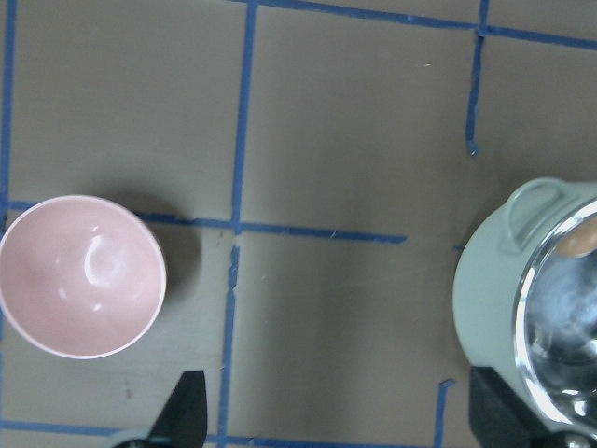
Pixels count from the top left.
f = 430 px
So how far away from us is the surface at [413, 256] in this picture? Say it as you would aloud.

nineteen inches

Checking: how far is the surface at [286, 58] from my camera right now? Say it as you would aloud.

eighteen inches

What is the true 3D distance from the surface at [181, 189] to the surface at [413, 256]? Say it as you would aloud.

ten inches

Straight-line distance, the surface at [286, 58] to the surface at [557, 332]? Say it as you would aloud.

sixteen inches

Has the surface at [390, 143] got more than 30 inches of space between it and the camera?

no

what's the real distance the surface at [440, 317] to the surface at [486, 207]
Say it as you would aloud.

five inches

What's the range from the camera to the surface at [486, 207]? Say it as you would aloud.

nineteen inches

